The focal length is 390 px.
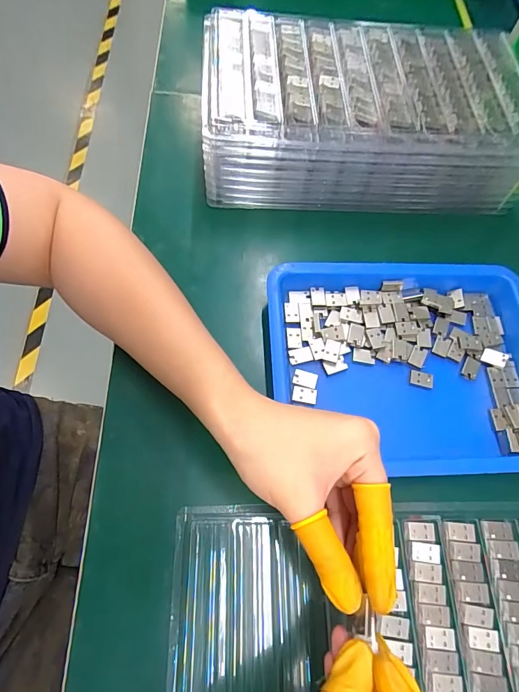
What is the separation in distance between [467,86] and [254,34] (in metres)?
0.199

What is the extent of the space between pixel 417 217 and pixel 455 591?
1.051 ft

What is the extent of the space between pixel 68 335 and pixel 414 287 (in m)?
1.085

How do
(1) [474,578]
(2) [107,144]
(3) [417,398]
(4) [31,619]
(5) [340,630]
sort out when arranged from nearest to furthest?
(5) [340,630] < (1) [474,578] < (3) [417,398] < (4) [31,619] < (2) [107,144]

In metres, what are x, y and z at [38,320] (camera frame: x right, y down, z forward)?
(-0.639, -0.067, 1.145)

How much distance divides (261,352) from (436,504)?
0.559ft

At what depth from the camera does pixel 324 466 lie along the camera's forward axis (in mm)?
193

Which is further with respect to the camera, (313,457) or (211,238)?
(211,238)

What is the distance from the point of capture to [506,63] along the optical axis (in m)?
0.393

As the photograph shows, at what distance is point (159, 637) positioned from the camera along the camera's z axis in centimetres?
23.5

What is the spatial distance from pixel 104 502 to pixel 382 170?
0.347m

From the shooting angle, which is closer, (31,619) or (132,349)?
(132,349)

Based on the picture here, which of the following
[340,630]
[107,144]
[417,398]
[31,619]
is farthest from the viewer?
[107,144]

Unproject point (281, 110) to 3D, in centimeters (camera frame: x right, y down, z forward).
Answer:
(1.7, -19.0, 34.2)

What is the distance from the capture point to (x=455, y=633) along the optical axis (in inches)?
9.02

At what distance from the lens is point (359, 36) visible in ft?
1.276

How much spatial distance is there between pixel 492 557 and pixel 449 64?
0.413 m

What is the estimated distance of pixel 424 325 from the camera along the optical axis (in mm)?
328

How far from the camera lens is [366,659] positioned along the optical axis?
16.6cm

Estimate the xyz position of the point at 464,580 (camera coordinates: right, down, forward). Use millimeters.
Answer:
(134, 154, 244)

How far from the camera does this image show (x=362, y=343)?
0.317 meters

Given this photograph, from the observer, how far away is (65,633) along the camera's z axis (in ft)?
1.194
